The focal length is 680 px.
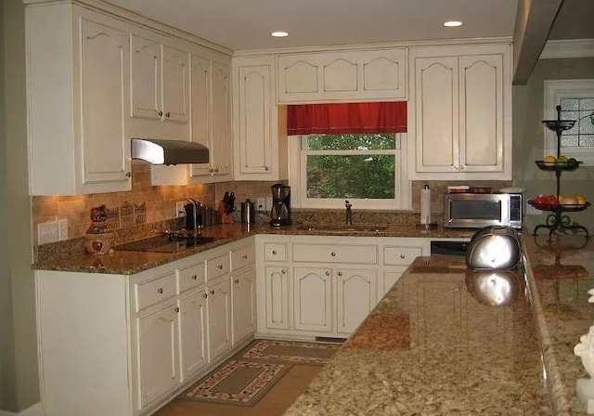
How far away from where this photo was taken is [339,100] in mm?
5434

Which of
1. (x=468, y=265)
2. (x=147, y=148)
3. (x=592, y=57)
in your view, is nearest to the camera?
(x=468, y=265)

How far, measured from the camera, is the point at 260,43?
5.23 m

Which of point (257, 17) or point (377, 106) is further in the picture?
point (377, 106)

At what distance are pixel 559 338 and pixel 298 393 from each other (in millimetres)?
2729

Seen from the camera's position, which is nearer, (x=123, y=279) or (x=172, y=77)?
(x=123, y=279)

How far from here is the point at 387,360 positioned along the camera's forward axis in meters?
1.95

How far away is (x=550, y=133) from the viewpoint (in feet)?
17.4

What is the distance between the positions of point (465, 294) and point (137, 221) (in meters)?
2.67

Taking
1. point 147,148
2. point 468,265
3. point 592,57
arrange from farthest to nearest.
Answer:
point 592,57
point 147,148
point 468,265

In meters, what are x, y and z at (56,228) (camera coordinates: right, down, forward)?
(-1.38, 0.12, 3.89)

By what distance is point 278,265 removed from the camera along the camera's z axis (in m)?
5.37

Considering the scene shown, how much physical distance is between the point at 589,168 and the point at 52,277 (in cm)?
397

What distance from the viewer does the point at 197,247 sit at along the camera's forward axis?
4324mm

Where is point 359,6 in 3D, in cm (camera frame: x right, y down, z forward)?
(37, -119, 401)

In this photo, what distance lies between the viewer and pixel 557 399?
1.32 metres

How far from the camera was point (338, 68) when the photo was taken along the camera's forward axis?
5.41m

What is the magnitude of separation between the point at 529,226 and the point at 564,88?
110cm

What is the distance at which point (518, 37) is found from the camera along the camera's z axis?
154 inches

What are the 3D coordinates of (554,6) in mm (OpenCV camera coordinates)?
(988, -771, 2607)

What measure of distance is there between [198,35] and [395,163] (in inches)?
80.7

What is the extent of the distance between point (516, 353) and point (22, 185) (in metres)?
2.75

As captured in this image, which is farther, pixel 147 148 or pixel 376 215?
pixel 376 215
